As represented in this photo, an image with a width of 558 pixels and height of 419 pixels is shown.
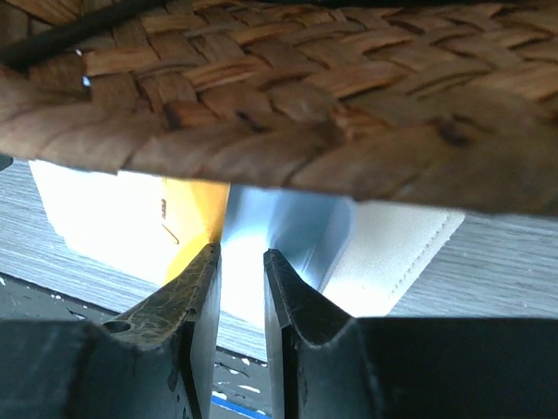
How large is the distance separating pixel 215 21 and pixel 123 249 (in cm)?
13.7

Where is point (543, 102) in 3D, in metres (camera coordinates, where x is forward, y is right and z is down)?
(0.039, 0.025, -0.010)

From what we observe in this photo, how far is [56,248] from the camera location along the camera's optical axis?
219 mm

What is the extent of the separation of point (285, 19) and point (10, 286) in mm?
299

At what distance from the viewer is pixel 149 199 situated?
150mm

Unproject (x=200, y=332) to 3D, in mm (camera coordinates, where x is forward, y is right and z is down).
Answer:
(88, -18, 27)

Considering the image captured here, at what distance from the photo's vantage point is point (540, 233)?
4.56 inches

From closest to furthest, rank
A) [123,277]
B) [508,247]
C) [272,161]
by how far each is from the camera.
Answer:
1. [272,161]
2. [508,247]
3. [123,277]

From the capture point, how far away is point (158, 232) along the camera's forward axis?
159 millimetres

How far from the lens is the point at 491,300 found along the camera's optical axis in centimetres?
13.6

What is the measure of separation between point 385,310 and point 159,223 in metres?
0.09

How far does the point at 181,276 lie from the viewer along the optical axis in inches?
4.37

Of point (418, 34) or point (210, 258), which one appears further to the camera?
point (210, 258)

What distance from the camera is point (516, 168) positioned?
3.2 centimetres

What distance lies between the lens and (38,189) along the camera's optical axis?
188 mm

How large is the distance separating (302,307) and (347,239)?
1.70 inches

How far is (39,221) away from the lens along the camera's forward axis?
0.680ft

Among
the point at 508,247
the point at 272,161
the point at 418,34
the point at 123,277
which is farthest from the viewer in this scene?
the point at 123,277

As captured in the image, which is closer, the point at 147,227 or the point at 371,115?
the point at 371,115

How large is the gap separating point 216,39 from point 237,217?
0.08m

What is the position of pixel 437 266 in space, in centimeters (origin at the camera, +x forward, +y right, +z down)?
(13.5, 5.2, 1.9)

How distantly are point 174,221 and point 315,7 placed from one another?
3.74 inches
